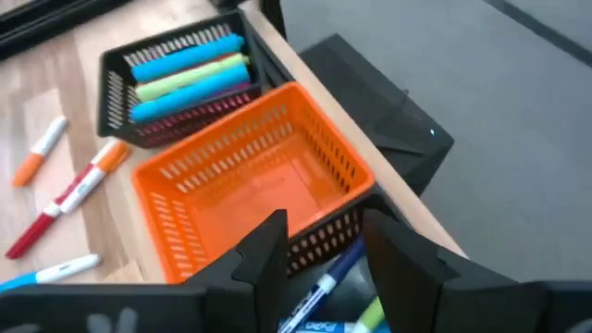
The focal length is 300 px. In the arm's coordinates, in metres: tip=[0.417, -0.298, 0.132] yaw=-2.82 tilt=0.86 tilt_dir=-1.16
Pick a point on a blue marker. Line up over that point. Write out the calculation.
Blue marker: at (329, 280)
Going straight down, the gripper lands at: (329, 274)
Error right in the image ≈ 0.000 m
Error up in the image ≈ -0.004 m
Image right, in the arm's axes = (cos(yaw), sin(yaw)) = (cos(-2.82), sin(-2.82)) = (-0.949, -0.316)
Image up, in the arm's axes = (-sin(yaw), cos(yaw)) = (0.316, -0.949)
Move = error right × image right + error up × image up = 0.000 × (-0.949, -0.316) + (-0.004) × (0.316, -0.949) = (-0.001, 0.004) m
Goal = tip + move = (0.417, -0.298) + (-0.001, 0.004) = (0.416, -0.294) m
Length of the move = √((-0.001)² + 0.004²) = 0.004 m
Lined up before moving (within 0.02 m)? 0.004 < 0.02, so yes
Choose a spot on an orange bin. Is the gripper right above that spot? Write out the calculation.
Orange bin: at (272, 160)
Going straight down, the gripper lands at: (329, 274)
Error right in the image ≈ -0.048 m
Error up in the image ≈ 0.105 m
Image right, in the arm's axes = (cos(yaw), sin(yaw)) = (cos(-2.82), sin(-2.82)) = (-0.949, -0.316)
Image up, in the arm's axes = (-sin(yaw), cos(yaw)) = (0.316, -0.949)
Move = error right × image right + error up × image up = -0.048 × (-0.949, -0.316) + 0.105 × (0.316, -0.949) = (0.079, -0.084) m
Goal = tip + move = (0.417, -0.298) + (0.079, -0.084) = (0.496, -0.382) m
Length of the move = √(0.079² + (-0.084)²) = 0.115 m
Lined up (within 0.02 m)? 0.115 ≥ 0.02, so no
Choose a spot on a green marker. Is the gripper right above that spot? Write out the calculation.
Green marker: at (151, 91)
Going straight down, the gripper lands at: (329, 274)
Error right in the image ≈ -0.176 m
Error up in the image ≈ 0.182 m
Image right, in the arm's axes = (cos(yaw), sin(yaw)) = (cos(-2.82), sin(-2.82)) = (-0.949, -0.316)
Image up, in the arm's axes = (-sin(yaw), cos(yaw)) = (0.316, -0.949)
Move = error right × image right + error up × image up = -0.176 × (-0.949, -0.316) + 0.182 × (0.316, -0.949) = (0.225, -0.117) m
Goal = tip + move = (0.417, -0.298) + (0.225, -0.117) = (0.642, -0.415) m
Length of the move = √(0.225² + (-0.117)²) = 0.254 m
Lined up (within 0.02 m)? 0.254 ≥ 0.02, so no
